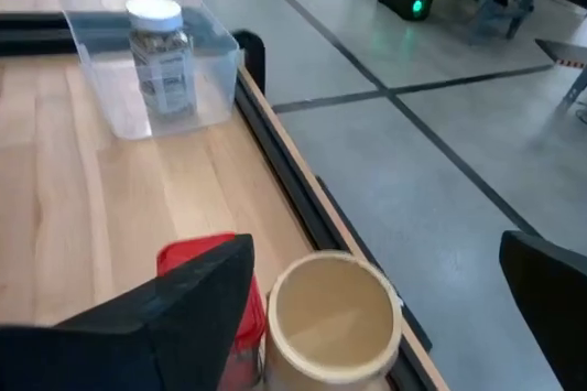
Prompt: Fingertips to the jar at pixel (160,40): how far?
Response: About 12.2 inches

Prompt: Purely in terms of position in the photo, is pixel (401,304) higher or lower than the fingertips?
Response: Lower

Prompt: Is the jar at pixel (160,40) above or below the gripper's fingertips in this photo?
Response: Above

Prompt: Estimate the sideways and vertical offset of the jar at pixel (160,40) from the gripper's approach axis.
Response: Left by 6.7 inches, up by 2.9 inches

